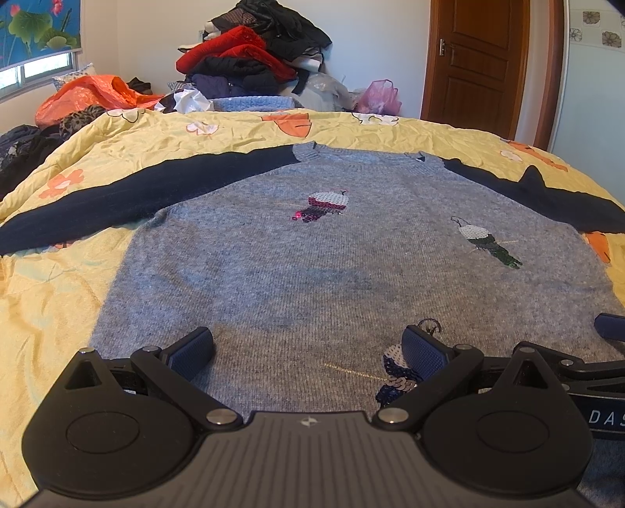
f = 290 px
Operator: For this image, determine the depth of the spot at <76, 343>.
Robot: approximately 5.1in
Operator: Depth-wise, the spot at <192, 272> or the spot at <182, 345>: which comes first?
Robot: the spot at <182, 345>
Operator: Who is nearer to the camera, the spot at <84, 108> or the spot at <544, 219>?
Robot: the spot at <544, 219>
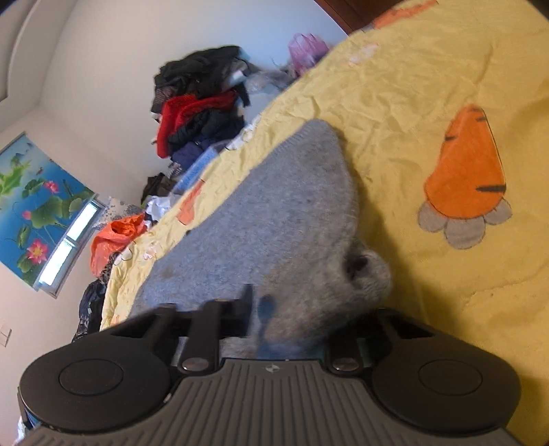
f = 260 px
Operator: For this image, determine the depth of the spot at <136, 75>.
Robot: approximately 72.6in
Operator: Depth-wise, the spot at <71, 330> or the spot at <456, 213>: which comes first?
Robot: the spot at <456, 213>
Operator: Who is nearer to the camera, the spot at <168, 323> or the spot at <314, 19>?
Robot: the spot at <168, 323>
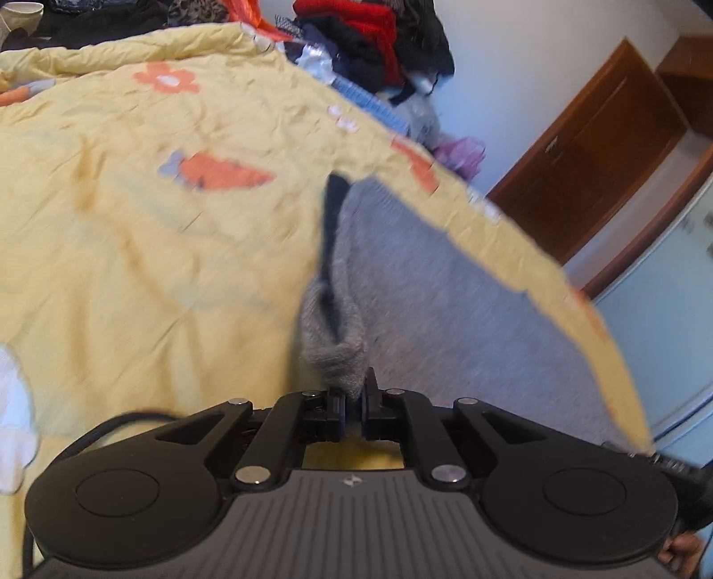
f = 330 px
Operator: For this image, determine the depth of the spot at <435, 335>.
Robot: approximately 9.7in
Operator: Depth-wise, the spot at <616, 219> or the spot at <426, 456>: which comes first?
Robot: the spot at <426, 456>
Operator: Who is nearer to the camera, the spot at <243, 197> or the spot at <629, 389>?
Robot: the spot at <243, 197>
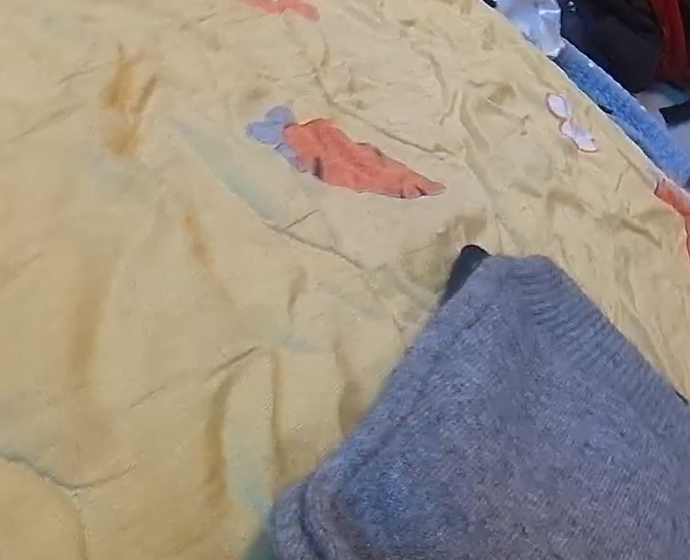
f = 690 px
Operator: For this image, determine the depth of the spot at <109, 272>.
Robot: approximately 7.5in
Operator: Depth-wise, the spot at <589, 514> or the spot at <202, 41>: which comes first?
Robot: the spot at <589, 514>
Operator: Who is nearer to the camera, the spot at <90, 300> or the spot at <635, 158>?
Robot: the spot at <90, 300>
